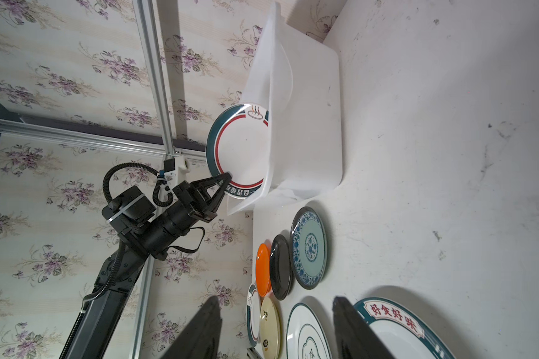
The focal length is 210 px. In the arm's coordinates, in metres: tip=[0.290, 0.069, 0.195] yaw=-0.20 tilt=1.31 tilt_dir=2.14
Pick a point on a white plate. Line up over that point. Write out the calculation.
White plate: pixel (308, 352)
Going straight down, the gripper lands at: (514, 289)
Gap right in the image ≈ -0.328 m
Gap up in the image ≈ -0.143 m
Image right, in the arm's axes = (cos(yaw), sin(yaw)) = (cos(-0.20), sin(-0.20)) = (0.980, -0.199)
Image up, in the arm's axes = (-sin(yaw), cos(yaw)) = (0.199, 0.980)
Move = gap right × image right + gap up × image up = -0.328 × (0.980, -0.199) + (-0.143) × (0.199, 0.980) = (-0.350, -0.075) m
Goal = tip + move = (0.290, 0.069) + (-0.350, -0.075) = (-0.060, -0.006) m
Length of the move = √((-0.350)² + (-0.075)²) = 0.358 m
Lined up before the move (within 0.02 m)? 0.358 ≥ 0.02, so no
